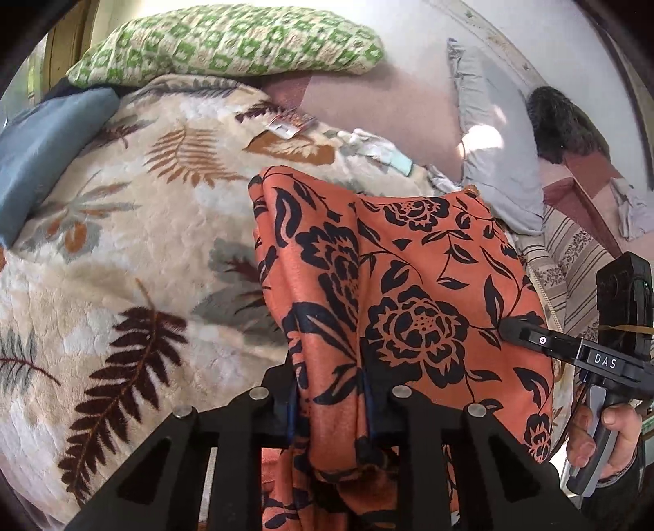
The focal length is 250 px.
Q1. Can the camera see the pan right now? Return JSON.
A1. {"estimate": false}

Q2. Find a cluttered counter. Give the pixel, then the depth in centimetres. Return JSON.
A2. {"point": null, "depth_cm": null}

Q3. From where this photo was taken, how far away is the orange floral garment near (409, 286), in centimetres? No need to be exact. Return JSON.
A3. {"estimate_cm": 16}

Q4. depth of the spot at pixel (473, 197)
Measure in centimetres. No need to be exact. Return JSON.
A4. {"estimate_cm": 22}

